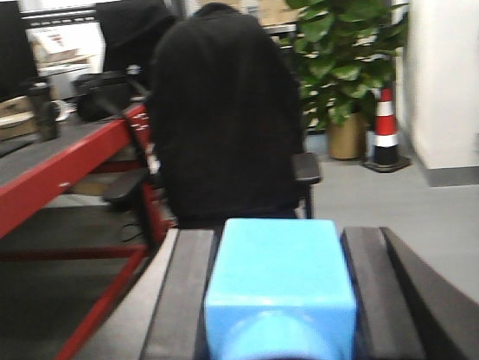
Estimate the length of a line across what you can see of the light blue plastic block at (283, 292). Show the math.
Actual size ≈ 2.9 cm
Opposite edges: (207, 292), (353, 292)
Size in pixels = 353 - 207 = 146 px
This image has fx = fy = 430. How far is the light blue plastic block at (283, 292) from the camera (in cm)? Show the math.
Distance from the camera = focal length × actual size / size in pixels = 430 × 2.9 / 146 = 8.5 cm
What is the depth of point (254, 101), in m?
1.46
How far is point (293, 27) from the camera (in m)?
2.71
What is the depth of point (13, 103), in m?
1.66
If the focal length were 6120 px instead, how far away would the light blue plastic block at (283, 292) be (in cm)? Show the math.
Distance from the camera = focal length × actual size / size in pixels = 6120 × 2.9 / 146 = 121.6 cm
